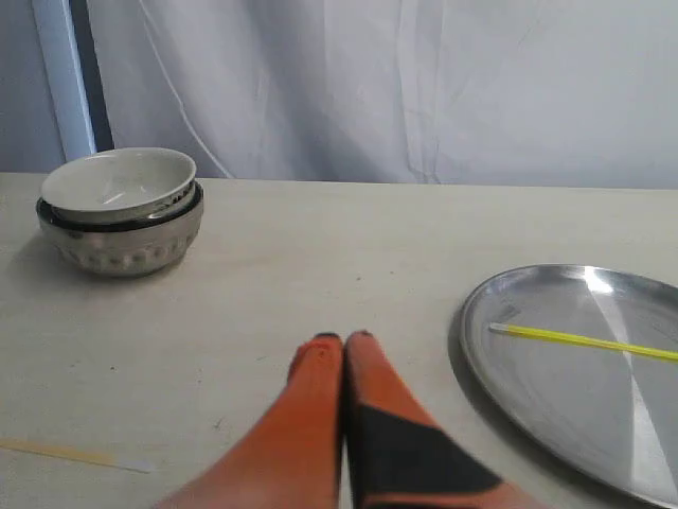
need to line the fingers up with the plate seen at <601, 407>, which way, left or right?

right

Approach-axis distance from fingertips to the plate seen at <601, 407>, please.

roughly 0.208m

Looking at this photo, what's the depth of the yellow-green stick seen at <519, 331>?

roughly 0.444m

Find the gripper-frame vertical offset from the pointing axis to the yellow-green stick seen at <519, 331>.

0.164m down

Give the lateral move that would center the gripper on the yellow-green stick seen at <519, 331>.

0.153m to the right

